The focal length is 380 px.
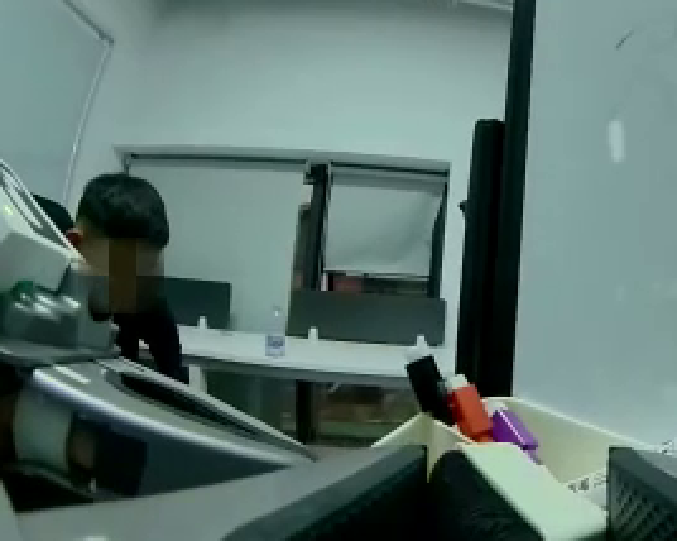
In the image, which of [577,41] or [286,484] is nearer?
[286,484]

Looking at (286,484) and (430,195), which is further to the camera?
(430,195)

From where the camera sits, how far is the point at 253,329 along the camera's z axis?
2.40 metres

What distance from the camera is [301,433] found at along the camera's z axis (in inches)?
95.84

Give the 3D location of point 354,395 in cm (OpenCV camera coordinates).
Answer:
(7.5, 80.5, 251.4)

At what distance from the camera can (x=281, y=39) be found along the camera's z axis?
7.674 feet

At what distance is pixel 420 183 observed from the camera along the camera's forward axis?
7.578 feet

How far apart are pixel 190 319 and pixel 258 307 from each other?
387mm

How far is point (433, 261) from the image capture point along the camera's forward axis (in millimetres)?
2292

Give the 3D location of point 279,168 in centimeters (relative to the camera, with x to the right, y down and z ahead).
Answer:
(-37.0, -60.1, 240.6)

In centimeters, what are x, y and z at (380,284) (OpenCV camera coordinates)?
(25.2, 8.6, 243.9)

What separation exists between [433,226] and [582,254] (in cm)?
223.4

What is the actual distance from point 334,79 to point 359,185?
65.3cm

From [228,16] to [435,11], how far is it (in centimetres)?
135.9

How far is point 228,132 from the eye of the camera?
2.43 meters

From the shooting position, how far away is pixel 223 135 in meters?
2.44

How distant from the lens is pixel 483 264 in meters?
0.21

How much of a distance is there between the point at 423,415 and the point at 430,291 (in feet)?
7.15

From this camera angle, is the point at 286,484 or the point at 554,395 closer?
the point at 286,484

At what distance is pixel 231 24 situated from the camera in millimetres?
2437

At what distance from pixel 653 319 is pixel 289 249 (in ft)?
7.58

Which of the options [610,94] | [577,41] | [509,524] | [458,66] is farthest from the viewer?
[458,66]

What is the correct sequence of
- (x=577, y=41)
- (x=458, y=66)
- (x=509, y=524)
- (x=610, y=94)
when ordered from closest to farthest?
1. (x=509, y=524)
2. (x=610, y=94)
3. (x=577, y=41)
4. (x=458, y=66)
